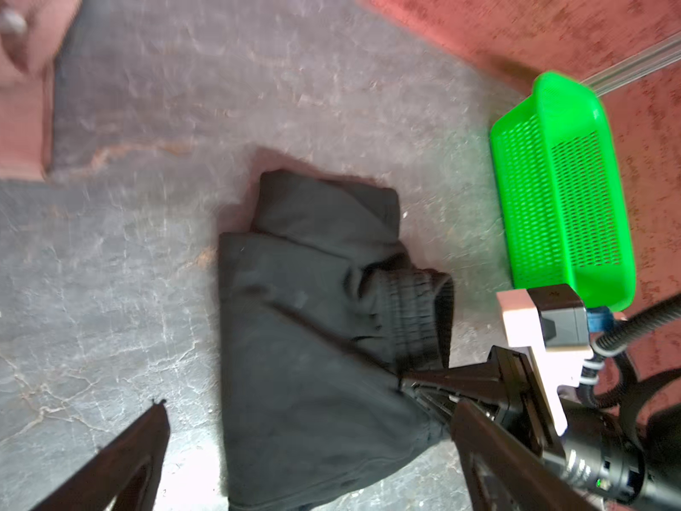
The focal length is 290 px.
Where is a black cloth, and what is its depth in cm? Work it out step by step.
Pixel: (335, 318)
Opposite edges: (222, 342), (449, 336)
Size in pixels = sqrt((449 - 222)^2 + (342 - 336)^2) = 227 px
True size: about 22.7 cm
Depth = focal length * true size / size in pixels = 290 * 22.7 / 227 = 29.0 cm
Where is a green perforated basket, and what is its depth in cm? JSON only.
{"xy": [556, 123], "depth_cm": 57.5}
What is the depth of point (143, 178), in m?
0.254
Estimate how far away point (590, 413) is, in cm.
22.2
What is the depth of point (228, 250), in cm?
25.3
